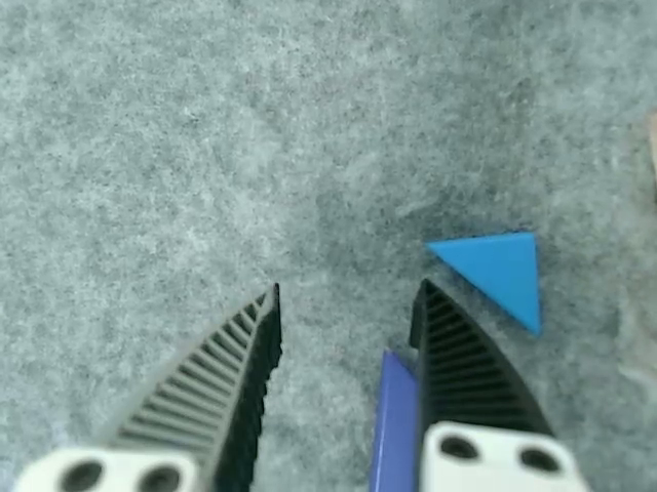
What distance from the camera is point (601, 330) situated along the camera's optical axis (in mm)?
150

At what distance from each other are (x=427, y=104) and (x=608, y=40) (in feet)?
0.198

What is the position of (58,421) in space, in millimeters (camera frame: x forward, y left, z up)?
(167, 96, -62)

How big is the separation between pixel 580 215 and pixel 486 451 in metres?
0.105

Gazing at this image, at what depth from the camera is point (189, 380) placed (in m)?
0.091

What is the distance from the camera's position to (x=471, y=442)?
7.5 centimetres

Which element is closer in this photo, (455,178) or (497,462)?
(497,462)

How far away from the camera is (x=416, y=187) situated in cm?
15.5

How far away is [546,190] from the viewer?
0.497 feet

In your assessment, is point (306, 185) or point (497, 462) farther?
point (306, 185)

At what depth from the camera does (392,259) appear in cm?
15.6

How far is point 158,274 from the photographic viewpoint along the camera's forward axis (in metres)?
0.163

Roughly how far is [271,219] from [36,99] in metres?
0.095

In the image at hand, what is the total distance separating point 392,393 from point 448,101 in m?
0.097

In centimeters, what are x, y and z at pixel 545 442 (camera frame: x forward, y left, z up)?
(7.6, -3.6, -3.2)

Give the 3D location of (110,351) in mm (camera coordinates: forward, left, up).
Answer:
(165, 77, -36)

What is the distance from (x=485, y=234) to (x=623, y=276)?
0.045 m

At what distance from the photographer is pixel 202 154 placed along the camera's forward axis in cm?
16.1

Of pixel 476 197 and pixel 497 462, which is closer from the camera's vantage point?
pixel 497 462

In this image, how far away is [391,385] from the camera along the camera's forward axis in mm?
150

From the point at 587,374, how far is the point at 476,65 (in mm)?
107
